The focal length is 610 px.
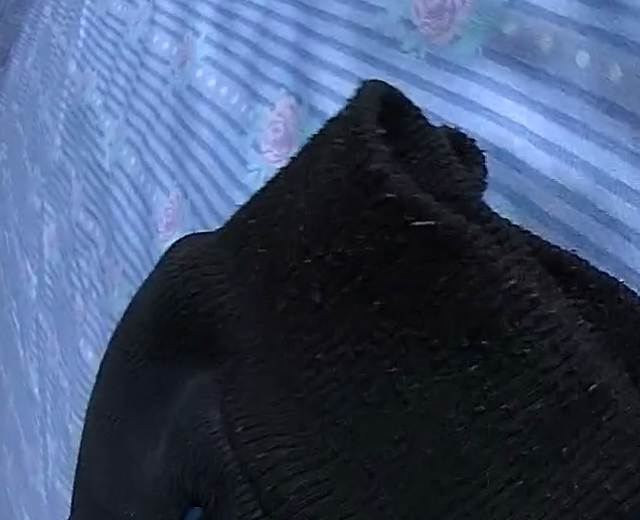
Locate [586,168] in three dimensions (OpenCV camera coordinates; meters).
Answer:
(0.049, -0.018, 0.105)

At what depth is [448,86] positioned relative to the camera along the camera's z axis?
0.132 metres

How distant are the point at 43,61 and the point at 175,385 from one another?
19.55 inches

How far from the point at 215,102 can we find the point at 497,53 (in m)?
0.122

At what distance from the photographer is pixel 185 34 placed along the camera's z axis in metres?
0.249

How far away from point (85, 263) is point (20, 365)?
0.184 meters

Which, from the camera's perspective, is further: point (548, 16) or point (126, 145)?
point (126, 145)

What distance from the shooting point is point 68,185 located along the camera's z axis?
365 mm

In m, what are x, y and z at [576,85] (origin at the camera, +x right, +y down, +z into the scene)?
(0.048, -0.035, 0.107)

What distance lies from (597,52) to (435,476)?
0.276 feet

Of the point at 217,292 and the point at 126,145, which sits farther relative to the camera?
the point at 126,145

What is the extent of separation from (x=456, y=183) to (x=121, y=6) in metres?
0.313

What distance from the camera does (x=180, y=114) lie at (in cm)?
24.0

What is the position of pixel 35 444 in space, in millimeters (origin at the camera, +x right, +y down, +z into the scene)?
(-215, 128, 400)

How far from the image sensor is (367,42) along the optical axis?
155 millimetres

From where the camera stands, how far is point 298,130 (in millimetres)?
173

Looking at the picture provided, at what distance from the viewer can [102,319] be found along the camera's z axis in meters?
0.288

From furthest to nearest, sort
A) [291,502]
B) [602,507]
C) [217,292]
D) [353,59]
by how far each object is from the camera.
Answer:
[353,59], [217,292], [291,502], [602,507]

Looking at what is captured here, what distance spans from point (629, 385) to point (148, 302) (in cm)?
10.2

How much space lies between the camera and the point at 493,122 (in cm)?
12.2

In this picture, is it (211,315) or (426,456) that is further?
(211,315)

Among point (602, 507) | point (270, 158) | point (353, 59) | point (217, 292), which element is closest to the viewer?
point (602, 507)

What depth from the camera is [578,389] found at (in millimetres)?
80
